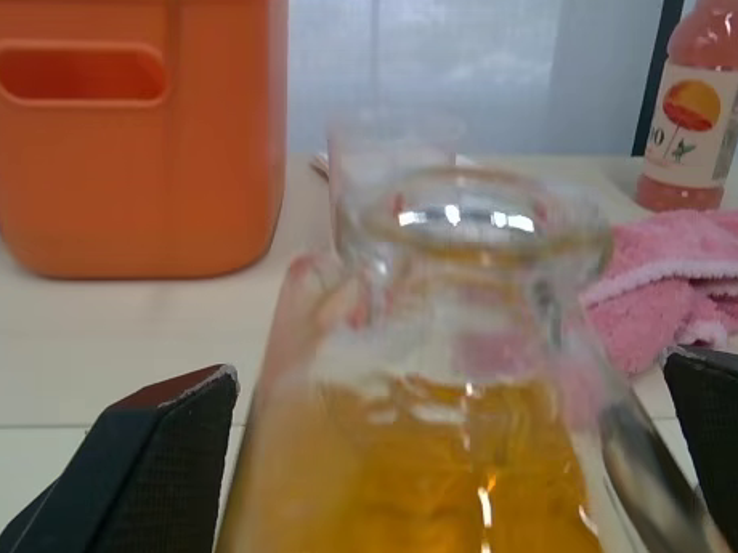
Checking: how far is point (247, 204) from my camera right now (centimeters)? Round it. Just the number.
35
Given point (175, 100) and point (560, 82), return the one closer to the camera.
point (175, 100)
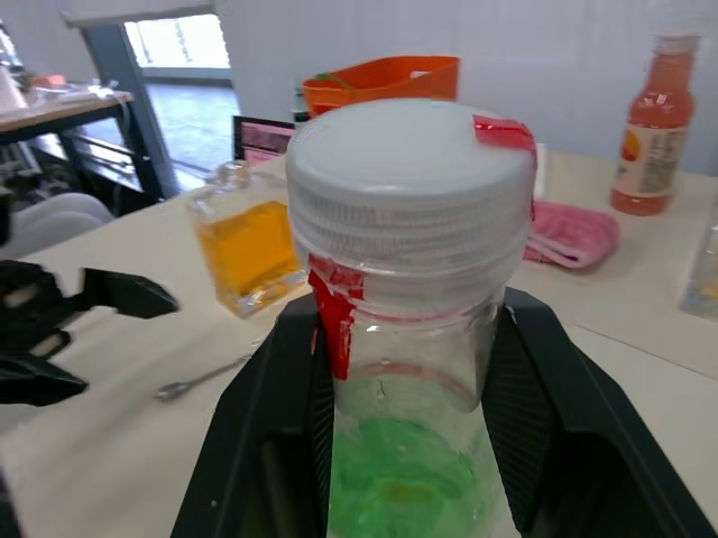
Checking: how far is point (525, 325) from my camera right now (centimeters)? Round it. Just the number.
7
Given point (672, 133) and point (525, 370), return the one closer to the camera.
point (525, 370)
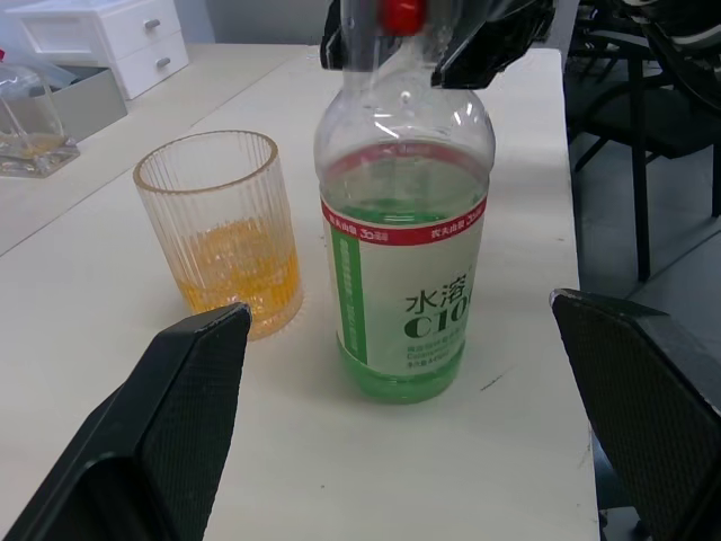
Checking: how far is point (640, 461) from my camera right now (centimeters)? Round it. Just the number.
7
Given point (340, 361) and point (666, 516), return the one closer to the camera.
point (666, 516)
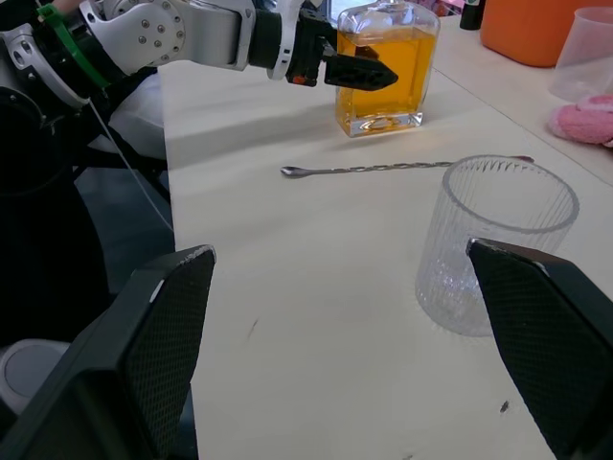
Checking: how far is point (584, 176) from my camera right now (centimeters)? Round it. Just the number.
36
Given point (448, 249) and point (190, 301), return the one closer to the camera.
point (190, 301)
